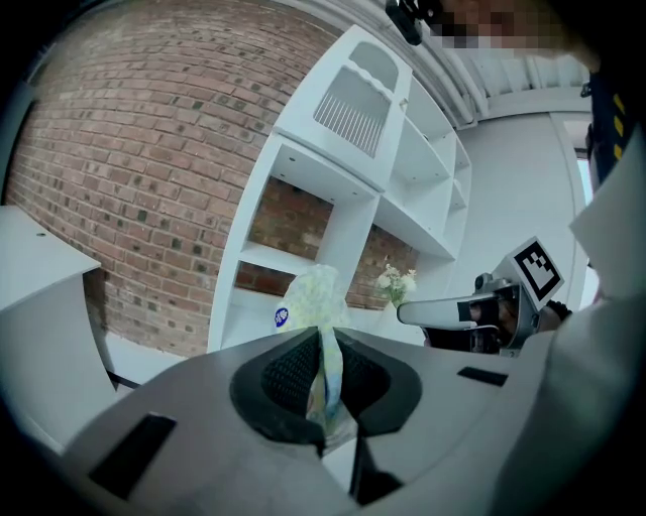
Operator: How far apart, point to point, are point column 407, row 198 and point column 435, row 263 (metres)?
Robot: They're about 0.429 metres apart.
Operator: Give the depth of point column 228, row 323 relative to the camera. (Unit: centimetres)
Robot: The camera is 39.6 centimetres from point column 228, row 323.
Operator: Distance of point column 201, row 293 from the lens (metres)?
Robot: Its depth is about 0.511 metres.
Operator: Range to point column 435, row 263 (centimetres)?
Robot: About 79.8 centimetres from the camera.
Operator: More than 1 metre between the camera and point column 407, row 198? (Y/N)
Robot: N
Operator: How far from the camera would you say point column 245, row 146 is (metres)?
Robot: Close to 0.467 metres.
